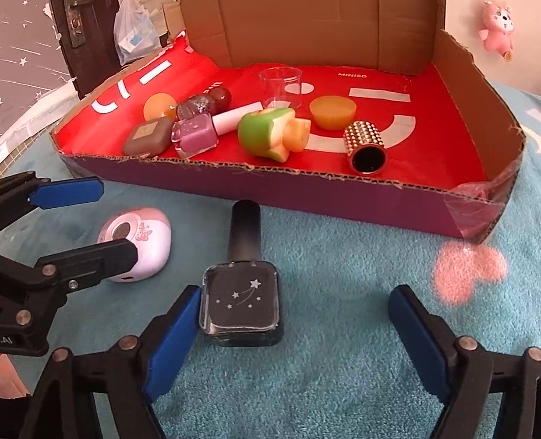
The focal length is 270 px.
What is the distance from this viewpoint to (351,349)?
0.10 m

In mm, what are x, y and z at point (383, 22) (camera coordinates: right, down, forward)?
(126, -234, 233)

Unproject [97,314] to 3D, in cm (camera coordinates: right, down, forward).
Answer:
(-10.6, 5.7, 13.0)

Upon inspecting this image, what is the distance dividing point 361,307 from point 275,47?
342 millimetres

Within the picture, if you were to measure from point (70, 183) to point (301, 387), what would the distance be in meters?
0.19

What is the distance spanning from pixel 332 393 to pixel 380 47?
346 mm

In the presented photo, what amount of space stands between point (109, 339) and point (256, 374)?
85mm

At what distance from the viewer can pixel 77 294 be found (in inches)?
5.57

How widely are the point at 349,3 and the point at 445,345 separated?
0.34 metres

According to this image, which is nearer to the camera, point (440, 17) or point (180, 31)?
point (440, 17)

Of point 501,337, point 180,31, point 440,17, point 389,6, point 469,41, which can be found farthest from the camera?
point 469,41

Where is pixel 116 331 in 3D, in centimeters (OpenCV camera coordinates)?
(-8.7, 6.1, 12.2)

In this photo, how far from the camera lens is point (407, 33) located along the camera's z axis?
9.10 inches

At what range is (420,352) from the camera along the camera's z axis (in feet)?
0.24

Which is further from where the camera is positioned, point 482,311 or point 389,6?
point 389,6

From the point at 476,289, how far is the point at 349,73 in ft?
0.94

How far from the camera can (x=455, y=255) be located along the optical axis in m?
0.12

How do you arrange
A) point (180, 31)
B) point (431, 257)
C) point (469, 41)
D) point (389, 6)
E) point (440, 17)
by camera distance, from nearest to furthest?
point (431, 257), point (440, 17), point (389, 6), point (180, 31), point (469, 41)

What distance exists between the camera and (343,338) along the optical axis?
4.17 inches

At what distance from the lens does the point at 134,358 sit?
6.6 cm

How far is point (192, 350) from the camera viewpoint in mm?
112

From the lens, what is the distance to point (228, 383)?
10.1cm

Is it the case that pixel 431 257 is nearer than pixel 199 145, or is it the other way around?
pixel 431 257
